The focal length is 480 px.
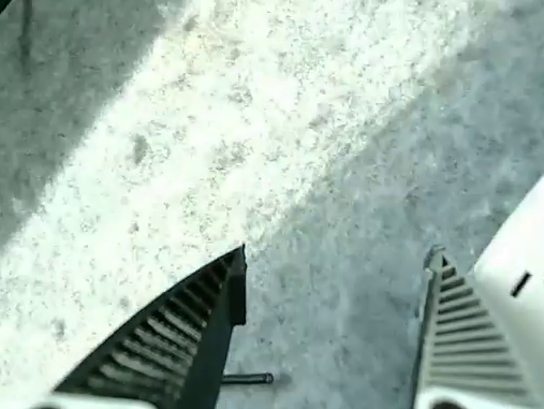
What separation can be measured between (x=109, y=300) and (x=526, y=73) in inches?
6.56

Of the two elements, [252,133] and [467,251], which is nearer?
[467,251]

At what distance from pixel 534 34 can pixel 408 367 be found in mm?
101

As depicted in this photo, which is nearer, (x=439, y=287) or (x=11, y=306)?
(x=439, y=287)

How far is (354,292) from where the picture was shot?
0.153 m

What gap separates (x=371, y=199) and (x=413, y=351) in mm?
47

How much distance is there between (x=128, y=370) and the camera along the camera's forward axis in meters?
0.087

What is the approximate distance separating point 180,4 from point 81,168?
0.079 m

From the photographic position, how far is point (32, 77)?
8.53 inches

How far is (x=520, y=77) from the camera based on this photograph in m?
0.133

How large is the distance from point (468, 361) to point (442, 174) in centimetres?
6.7

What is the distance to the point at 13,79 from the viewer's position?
222mm

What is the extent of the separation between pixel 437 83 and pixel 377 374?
0.090m

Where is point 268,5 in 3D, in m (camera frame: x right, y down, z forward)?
(-0.001, -0.069, 0.167)

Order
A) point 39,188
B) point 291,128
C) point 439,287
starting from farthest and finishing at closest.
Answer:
1. point 39,188
2. point 291,128
3. point 439,287

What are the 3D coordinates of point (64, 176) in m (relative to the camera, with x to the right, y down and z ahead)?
(-0.089, -0.012, 0.208)

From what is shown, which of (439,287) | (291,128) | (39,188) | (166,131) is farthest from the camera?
(39,188)

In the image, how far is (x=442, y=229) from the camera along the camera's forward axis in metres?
0.142

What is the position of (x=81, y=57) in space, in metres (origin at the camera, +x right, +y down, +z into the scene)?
(-0.081, -0.063, 0.204)

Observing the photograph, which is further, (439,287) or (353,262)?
(353,262)

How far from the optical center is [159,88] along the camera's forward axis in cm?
18.7

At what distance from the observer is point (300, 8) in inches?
6.37

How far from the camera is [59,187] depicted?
0.209 meters
